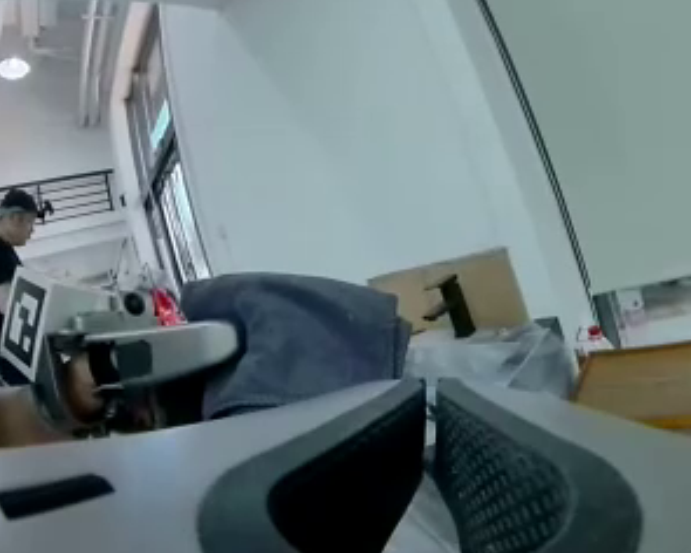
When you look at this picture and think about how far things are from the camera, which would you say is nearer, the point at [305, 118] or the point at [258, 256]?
The point at [305, 118]

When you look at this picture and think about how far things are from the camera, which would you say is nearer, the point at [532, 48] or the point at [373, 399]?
The point at [373, 399]

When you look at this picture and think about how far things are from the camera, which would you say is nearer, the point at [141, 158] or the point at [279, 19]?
The point at [279, 19]

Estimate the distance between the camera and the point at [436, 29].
2.6 ft

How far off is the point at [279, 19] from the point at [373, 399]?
5.8 ft

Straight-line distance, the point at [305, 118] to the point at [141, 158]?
17.6 ft

